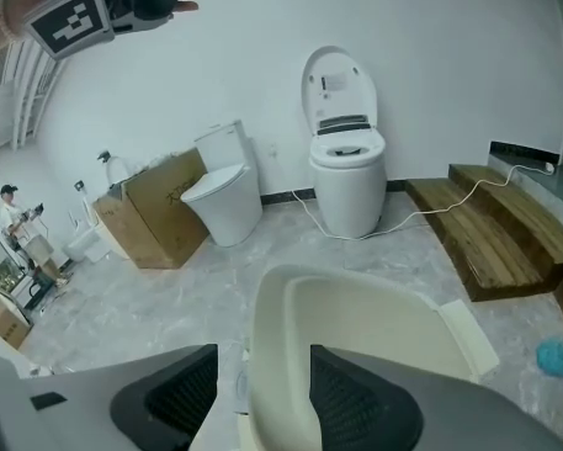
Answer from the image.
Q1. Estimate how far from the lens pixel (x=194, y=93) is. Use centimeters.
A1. I'd say 116.8 cm.

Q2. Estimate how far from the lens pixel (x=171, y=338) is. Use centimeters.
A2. I'd say 64.2 cm.

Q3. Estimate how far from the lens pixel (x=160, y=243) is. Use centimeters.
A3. I'd say 96.6 cm.

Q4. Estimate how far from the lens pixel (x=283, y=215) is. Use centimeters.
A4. I'd say 134.5 cm.

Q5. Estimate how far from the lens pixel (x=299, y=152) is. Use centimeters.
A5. I'd say 130.2 cm.

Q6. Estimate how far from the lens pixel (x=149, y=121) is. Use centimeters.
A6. I'd say 131.5 cm.

